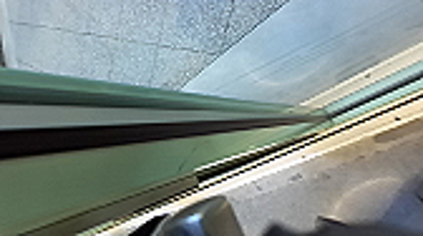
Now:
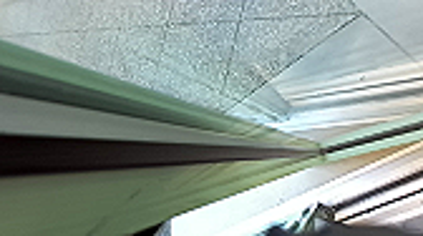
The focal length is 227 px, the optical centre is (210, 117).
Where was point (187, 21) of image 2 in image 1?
out of view
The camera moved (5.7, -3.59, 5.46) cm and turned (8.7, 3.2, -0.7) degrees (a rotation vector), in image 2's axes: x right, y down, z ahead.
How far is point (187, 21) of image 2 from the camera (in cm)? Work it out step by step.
Match in image 1: out of view, so can't triangulate
Depth ≈ 127.5 cm
